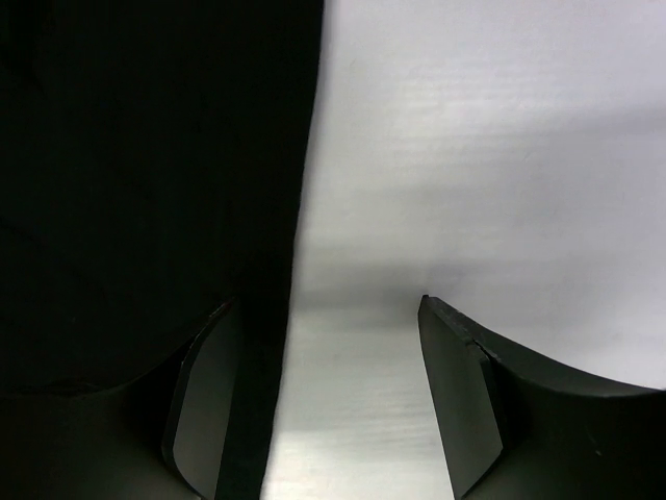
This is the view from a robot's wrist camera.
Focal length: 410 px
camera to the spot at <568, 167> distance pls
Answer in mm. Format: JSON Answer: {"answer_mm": 133}
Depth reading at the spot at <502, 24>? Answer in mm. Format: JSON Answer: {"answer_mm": 121}
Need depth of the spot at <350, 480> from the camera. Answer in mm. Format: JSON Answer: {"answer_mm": 177}
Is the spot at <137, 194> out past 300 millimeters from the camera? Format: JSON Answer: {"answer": false}
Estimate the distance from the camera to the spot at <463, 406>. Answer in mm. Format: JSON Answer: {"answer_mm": 97}
